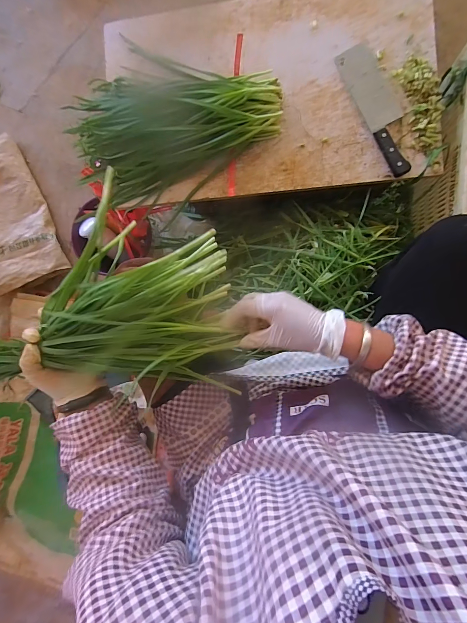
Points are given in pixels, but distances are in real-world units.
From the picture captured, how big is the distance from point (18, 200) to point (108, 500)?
1.049 meters

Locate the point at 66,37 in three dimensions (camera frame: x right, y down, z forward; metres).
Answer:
(-0.600, -0.982, 1.079)

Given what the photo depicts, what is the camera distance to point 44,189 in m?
1.028

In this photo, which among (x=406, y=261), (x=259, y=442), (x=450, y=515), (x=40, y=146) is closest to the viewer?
(x=450, y=515)

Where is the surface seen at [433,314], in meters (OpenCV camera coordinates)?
(0.307, 0.005, 0.462)

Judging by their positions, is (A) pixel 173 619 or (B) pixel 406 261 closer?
(A) pixel 173 619

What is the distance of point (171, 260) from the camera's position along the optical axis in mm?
356

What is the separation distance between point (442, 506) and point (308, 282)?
427 mm

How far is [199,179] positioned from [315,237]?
0.273 metres

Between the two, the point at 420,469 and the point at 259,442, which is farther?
the point at 259,442

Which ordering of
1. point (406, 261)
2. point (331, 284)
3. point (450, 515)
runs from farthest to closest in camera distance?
point (331, 284) > point (406, 261) > point (450, 515)

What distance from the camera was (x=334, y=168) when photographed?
1.953 ft

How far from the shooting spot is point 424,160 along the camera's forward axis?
0.567m

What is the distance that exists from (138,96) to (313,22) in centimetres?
37.5

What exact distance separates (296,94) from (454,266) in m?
0.447

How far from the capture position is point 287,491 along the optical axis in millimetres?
256

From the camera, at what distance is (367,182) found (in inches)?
23.24

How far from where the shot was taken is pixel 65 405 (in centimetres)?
43.0

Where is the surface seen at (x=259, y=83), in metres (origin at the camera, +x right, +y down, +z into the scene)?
(0.048, -0.426, 0.562)

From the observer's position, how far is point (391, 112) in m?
0.568

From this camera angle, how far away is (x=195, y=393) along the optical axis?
47.1 centimetres

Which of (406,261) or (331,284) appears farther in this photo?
(331,284)

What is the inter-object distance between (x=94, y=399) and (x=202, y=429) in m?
0.170
